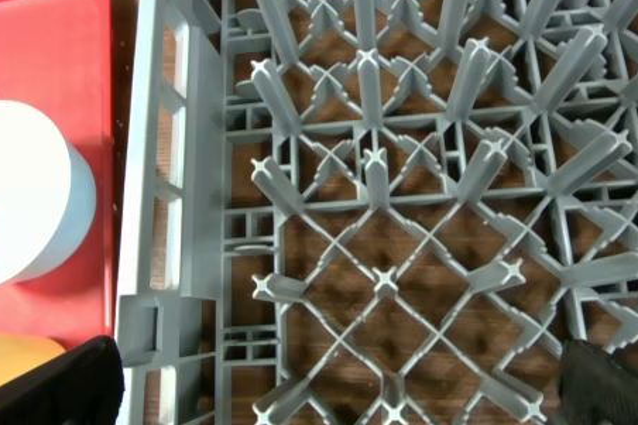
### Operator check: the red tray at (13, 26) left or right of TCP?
left

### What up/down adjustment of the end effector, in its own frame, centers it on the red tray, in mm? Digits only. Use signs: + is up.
+42

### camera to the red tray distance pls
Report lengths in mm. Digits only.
359

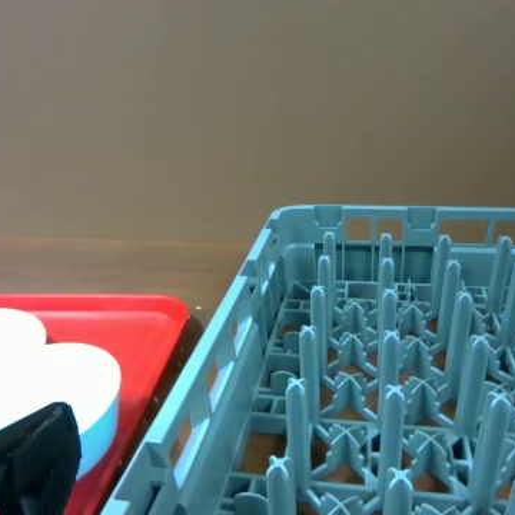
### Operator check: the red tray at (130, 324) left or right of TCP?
left

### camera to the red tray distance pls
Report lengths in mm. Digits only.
470

